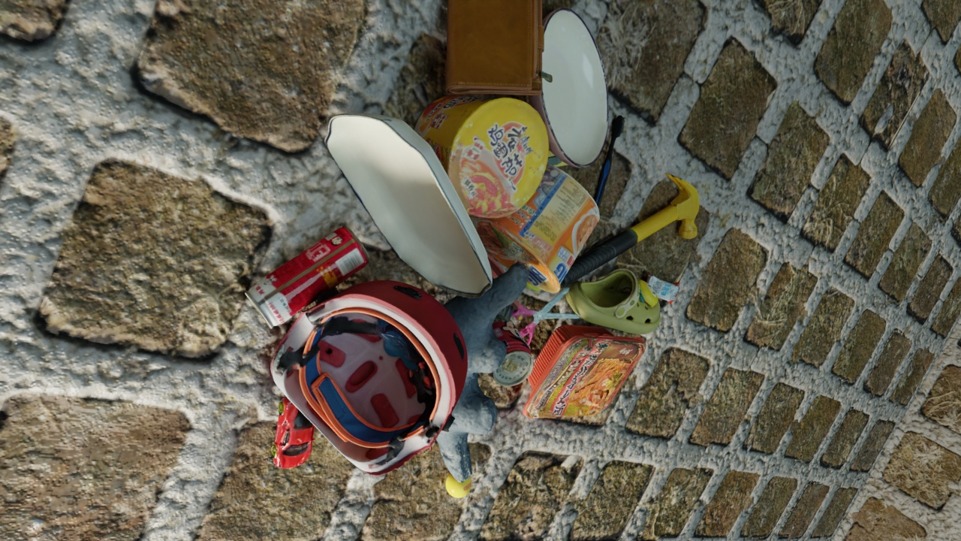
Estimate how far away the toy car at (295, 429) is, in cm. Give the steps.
Edge pixels: (287, 398), (276, 467)
Real size ≈ 8.6 cm
Apparent size = sqrt((287 - 276)^2 + (467 - 398)^2) = 70 px
Focal length ≈ 690 px
Distance from the camera = focal length * real size / apparent size = 690 * 8.6 / 70 = 84.8 cm
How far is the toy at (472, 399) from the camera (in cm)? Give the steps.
Edge pixels: (508, 269), (461, 482)
Real size ≈ 28.6 cm
Apparent size = sqrt((508 - 461)^2 + (482 - 269)^2) = 218 px
Distance from the camera = focal length * real size / apparent size = 690 * 28.6 / 218 = 90.5 cm
